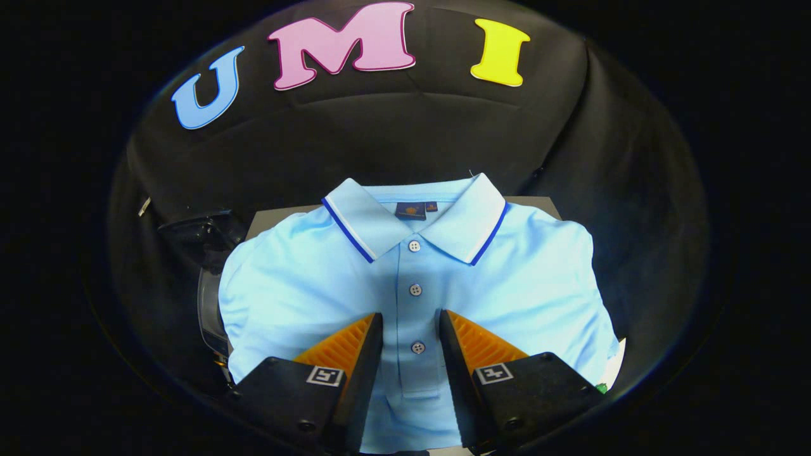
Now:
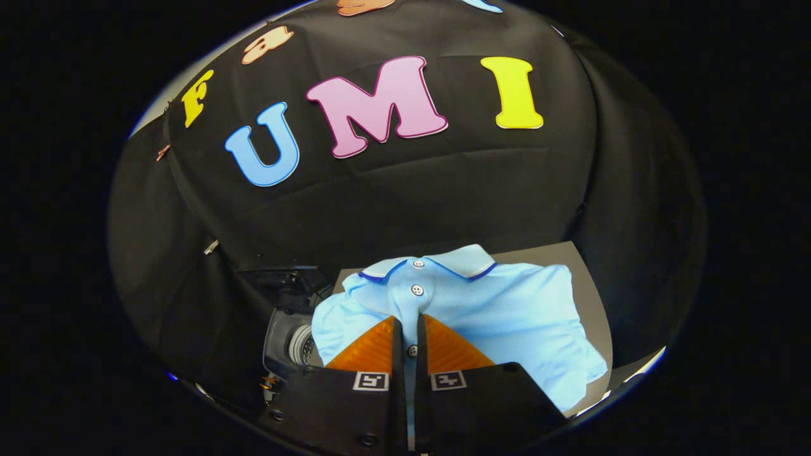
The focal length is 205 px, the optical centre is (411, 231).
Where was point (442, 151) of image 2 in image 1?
[401, 88]
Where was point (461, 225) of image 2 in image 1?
[405, 172]
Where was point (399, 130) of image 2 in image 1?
[357, 63]
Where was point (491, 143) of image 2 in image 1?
[458, 89]
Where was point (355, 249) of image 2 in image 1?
[285, 195]
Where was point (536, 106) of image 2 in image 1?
[519, 67]
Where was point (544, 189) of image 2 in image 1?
[504, 147]
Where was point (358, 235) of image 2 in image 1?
[289, 178]
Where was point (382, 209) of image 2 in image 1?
[318, 147]
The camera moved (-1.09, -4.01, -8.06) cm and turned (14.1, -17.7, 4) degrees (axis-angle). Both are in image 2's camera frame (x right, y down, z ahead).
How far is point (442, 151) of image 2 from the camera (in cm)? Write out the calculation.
Same point in image 1: (401, 88)
Lens distortion: too large to triangulate
Depth by eye ~ 55.2 cm
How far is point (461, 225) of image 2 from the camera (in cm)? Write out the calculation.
Same point in image 1: (405, 172)
Lens distortion: too large to triangulate
Depth by eye ~ 73.7 cm
